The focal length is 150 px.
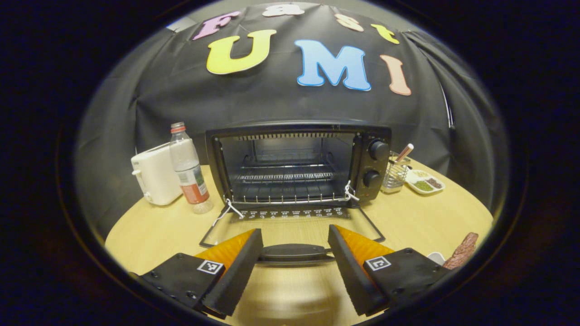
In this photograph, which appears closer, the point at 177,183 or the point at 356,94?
the point at 177,183

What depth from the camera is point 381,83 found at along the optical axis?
1.612 ft

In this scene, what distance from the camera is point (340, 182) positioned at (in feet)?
1.044

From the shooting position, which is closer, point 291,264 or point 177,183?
point 291,264

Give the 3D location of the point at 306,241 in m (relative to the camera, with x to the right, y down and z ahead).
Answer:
(0.028, 0.147, 0.218)

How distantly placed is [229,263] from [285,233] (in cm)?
18.1

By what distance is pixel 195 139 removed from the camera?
543 mm

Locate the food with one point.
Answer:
(463, 251)

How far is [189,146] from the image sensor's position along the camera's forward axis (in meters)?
0.245

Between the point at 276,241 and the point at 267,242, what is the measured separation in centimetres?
1.6

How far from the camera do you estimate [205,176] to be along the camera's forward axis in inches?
19.22

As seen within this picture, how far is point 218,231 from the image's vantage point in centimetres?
24.0

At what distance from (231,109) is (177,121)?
0.289 metres

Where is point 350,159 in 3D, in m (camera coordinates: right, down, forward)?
(0.118, -0.016, 0.265)

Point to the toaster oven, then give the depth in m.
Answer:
(297, 163), 0.474 m

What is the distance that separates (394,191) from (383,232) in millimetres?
190

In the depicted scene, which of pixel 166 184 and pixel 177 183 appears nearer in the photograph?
pixel 166 184

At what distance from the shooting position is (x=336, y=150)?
35.2 centimetres

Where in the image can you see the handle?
[293, 252]

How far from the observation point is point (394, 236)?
0.190 meters
